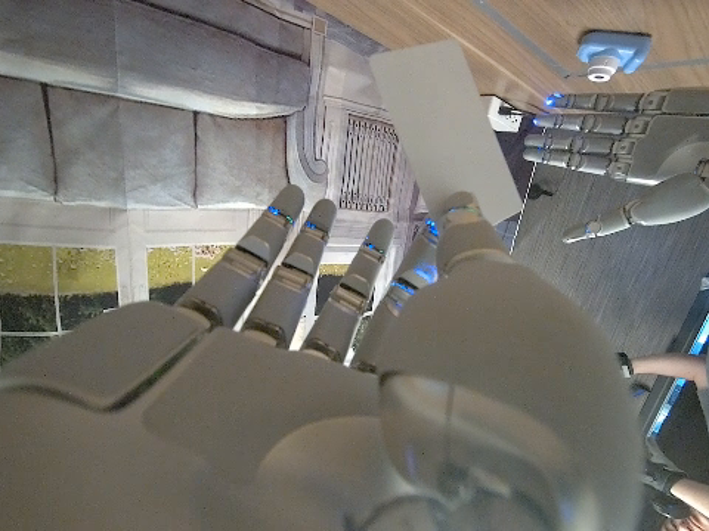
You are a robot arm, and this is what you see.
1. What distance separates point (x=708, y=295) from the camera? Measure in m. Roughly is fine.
1.41 metres
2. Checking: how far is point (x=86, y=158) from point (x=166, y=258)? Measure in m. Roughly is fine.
0.17 metres
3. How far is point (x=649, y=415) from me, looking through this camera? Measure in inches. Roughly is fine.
61 inches
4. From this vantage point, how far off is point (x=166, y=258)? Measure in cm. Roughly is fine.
58 centimetres
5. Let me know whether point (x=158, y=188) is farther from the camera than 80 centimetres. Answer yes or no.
no
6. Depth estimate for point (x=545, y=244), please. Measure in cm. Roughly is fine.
196 centimetres
